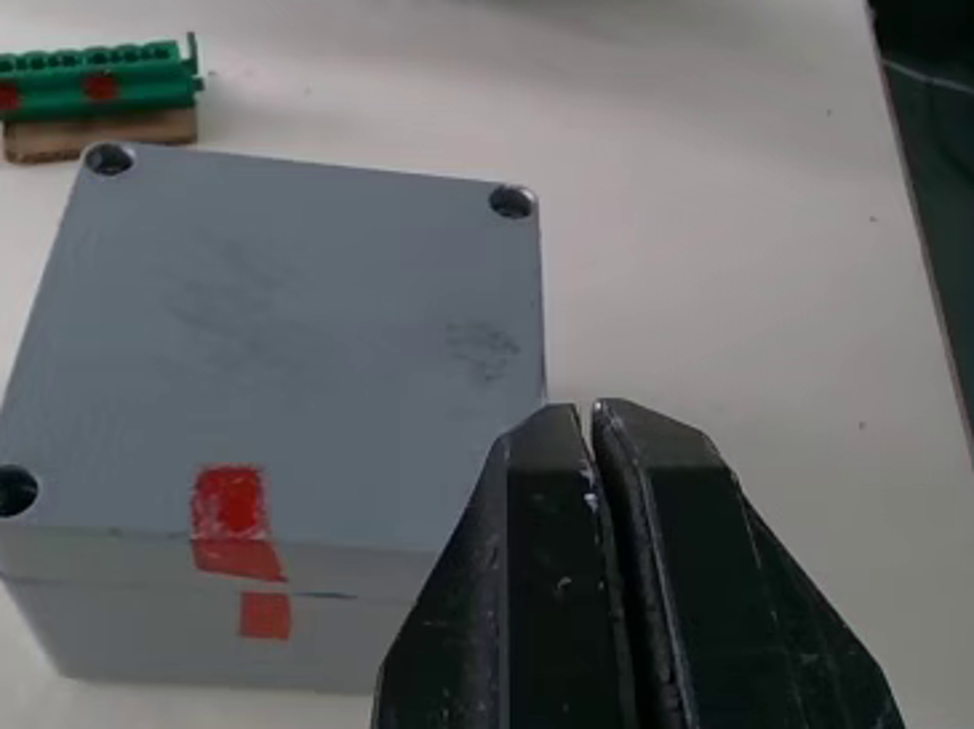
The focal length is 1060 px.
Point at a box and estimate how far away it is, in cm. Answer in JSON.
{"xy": [260, 412], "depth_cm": 14.8}
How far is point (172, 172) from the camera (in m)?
0.173
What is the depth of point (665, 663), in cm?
6.4
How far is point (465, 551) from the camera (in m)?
0.073
